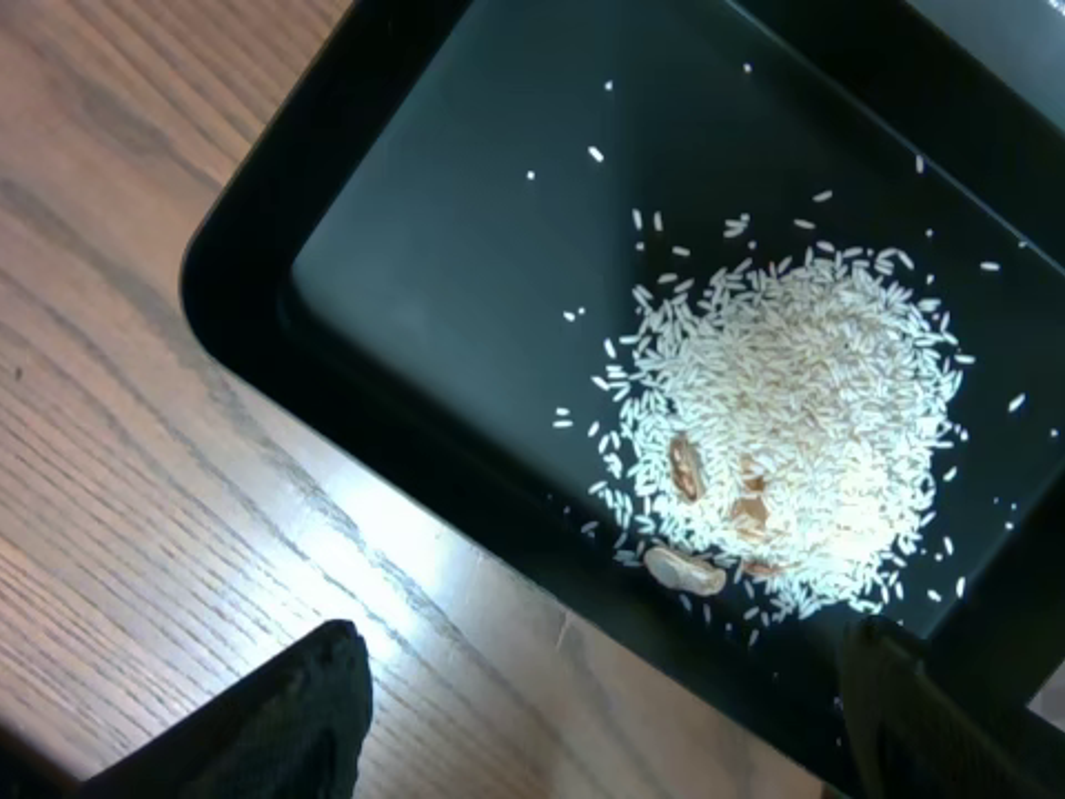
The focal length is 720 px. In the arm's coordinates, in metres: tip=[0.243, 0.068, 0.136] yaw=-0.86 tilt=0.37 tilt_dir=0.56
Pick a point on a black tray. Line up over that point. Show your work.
Black tray: pixel (380, 289)
Going straight down, the gripper lands at: (572, 462)
Offset right in the image ≈ -0.062 m
Offset up in the image ≈ 0.056 m
Image right, in the arm's axes = (cos(yaw), sin(yaw)) = (cos(-0.86), sin(-0.86)) = (0.652, -0.758)
Image up, in the arm's axes = (-sin(yaw), cos(yaw)) = (0.758, 0.652)
Move = offset right × image right + offset up × image up = -0.062 × (0.652, -0.758) + 0.056 × (0.758, 0.652) = (0.002, 0.084) m
Goal = tip + move = (0.243, 0.068) + (0.002, 0.084) = (0.245, 0.152) m
Length of the move = √(0.002² + 0.084²) = 0.084 m
Already lined up (within 0.02 m)? 0.084 ≥ 0.02, so no
